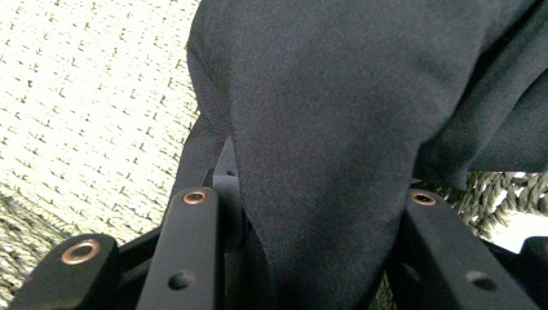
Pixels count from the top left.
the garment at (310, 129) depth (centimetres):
7.1
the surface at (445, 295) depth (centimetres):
5.1
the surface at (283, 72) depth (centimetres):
7.2
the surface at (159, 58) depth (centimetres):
18.6
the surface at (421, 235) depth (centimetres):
6.3
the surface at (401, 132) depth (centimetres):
6.8
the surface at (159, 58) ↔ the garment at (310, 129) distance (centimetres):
15.5
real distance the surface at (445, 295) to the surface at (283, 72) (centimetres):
5.9
